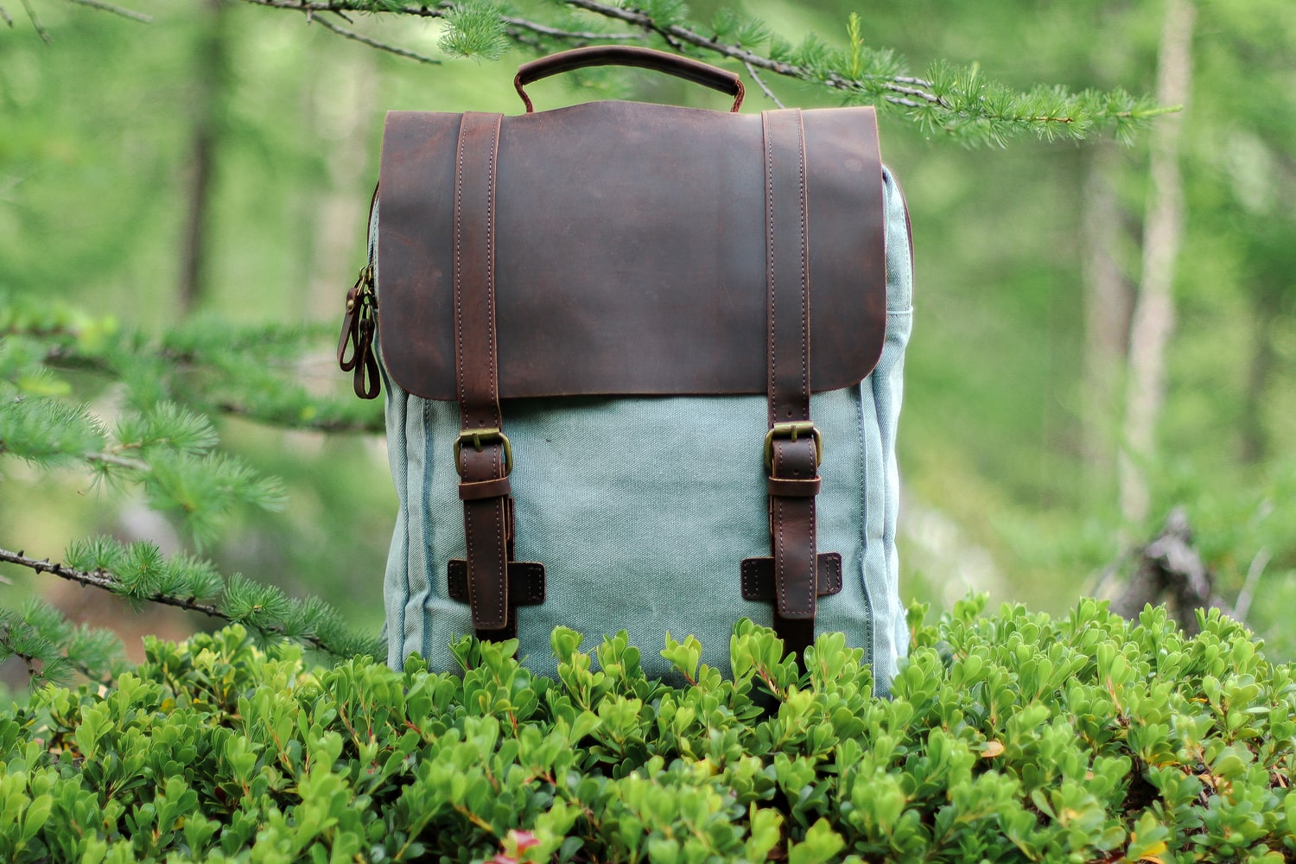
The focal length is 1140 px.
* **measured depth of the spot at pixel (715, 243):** 67.2 cm.
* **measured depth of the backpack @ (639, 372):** 66.3 cm.
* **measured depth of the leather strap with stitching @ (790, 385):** 66.2 cm.
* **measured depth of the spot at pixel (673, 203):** 67.4 cm.
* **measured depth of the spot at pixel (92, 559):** 66.2 cm.
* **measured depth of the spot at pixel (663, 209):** 67.3 cm.
